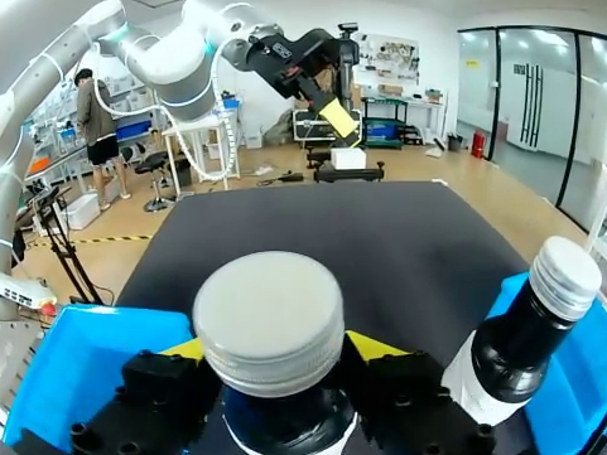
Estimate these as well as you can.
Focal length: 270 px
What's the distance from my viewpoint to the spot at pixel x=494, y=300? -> roughly 29.5 cm
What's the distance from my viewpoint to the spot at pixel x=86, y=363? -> roughly 20.4 cm
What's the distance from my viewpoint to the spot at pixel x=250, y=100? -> roughly 360.6 cm
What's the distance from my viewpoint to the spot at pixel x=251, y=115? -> roughly 372.5 cm
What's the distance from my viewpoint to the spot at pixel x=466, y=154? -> roughly 358.0 cm
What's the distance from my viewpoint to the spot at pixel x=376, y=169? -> roughly 241.6 cm
